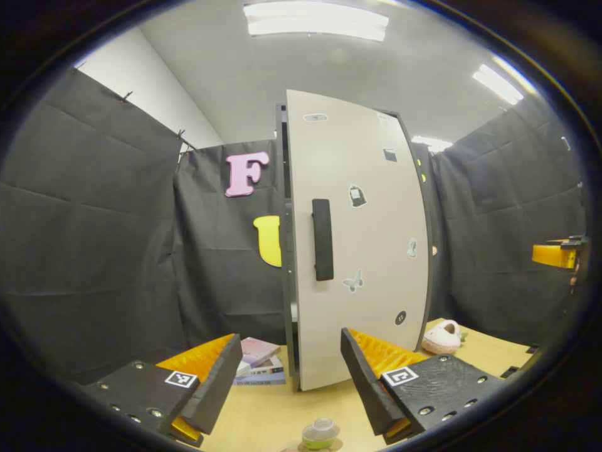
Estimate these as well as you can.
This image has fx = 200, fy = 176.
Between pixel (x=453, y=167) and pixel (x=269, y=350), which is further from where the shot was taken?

pixel (x=453, y=167)

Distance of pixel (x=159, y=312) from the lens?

about 79.3 centimetres

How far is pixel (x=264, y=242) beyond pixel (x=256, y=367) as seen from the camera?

about 62.2 centimetres

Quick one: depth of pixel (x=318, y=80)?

about 190.2 centimetres

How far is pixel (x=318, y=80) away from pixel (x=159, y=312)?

about 304.4 centimetres

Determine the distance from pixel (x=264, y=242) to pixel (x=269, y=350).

about 69.8 centimetres

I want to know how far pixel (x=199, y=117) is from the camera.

about 220.9 centimetres

